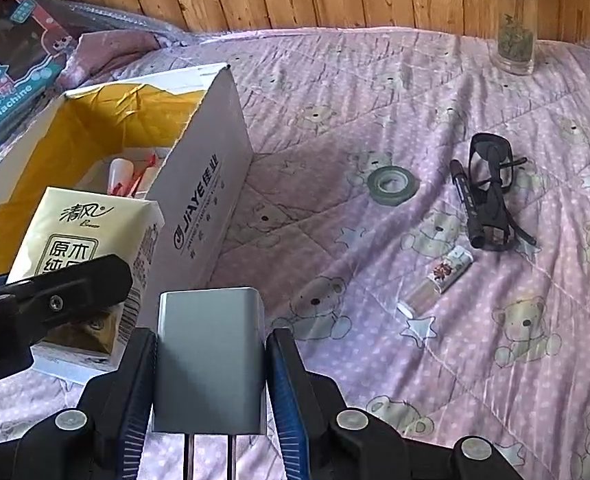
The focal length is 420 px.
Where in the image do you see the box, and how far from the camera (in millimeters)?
(204, 191), 352 millimeters

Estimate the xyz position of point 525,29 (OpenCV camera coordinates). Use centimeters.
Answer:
(35.2, -29.2, 49.3)

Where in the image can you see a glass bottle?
[516,9]

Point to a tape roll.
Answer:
[392, 185]

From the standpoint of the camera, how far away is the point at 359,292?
13.52 inches

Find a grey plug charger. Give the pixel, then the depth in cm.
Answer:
(210, 363), 10.9 cm

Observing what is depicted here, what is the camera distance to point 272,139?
1.656 feet

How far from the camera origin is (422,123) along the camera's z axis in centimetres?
48.1

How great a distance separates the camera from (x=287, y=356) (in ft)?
0.35

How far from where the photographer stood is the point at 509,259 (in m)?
0.34

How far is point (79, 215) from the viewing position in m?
0.16

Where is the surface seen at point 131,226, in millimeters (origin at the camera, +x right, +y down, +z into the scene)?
(-67, -6, 165)

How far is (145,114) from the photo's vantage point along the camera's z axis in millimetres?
461

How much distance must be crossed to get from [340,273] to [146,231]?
0.21m

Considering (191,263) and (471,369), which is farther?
(191,263)

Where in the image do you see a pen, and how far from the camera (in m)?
(466, 200), 0.355 m

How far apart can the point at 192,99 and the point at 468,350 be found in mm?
370

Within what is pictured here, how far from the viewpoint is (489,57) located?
1.888ft

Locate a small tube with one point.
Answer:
[440,281]

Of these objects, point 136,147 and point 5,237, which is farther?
point 136,147

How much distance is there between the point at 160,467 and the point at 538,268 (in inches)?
13.48

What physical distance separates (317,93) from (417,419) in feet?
1.46

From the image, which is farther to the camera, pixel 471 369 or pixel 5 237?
pixel 5 237
